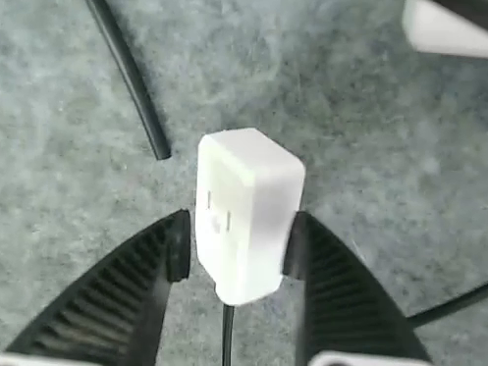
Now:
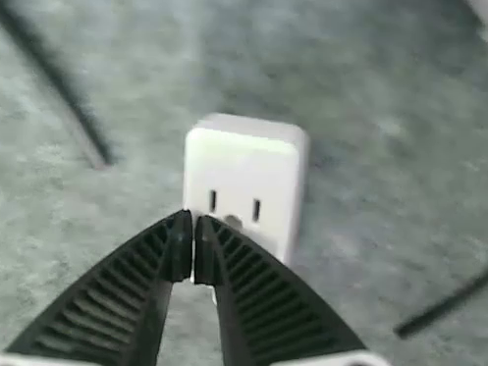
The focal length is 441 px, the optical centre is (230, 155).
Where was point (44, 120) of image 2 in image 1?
[119, 108]
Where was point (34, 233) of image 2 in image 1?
[88, 206]
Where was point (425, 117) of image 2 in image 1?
[456, 158]
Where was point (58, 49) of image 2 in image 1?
[145, 47]
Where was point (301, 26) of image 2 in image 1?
[371, 65]
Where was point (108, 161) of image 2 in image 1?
[169, 153]
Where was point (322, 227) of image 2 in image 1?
[347, 236]
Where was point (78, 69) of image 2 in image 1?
[160, 68]
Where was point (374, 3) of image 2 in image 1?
[439, 56]
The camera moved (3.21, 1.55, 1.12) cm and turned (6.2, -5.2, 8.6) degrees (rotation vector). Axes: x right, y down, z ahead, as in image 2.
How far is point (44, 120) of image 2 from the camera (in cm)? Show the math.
Same point in image 1: (119, 108)
Lens distortion: small
Without the rotation = (119, 108) rotated by (-6.2, 5.2, -8.6) degrees = (159, 170)
Parallax in x = 159 - 44 = 115 px
Pixels from centre = 159 - 230 = -71 px
Depth = (focal length * move right - pixels from centre * move ahead) / parallax = (441 * 3.21 - (-71) * 1.12) / 115 = (1415.61 - (-79.52)) / 115 = 1495.13 / 115 = 13.0 cm
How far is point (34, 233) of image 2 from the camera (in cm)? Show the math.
Same point in image 1: (88, 206)
Lens distortion: small
Without the rotation = (88, 206) rotated by (-6.2, 5.2, -8.6) degrees = (141, 271)
Parallax in x = 141 - 34 = 107 px
Pixels from centre = 141 - 230 = -89 px
Depth = (focal length * move right - pixels from centre * move ahead) / parallax = (441 * 3.21 - (-89) * 1.12) / 107 = (1415.61 - (-99.68)) / 107 = 1515.29 / 107 = 14.2 cm
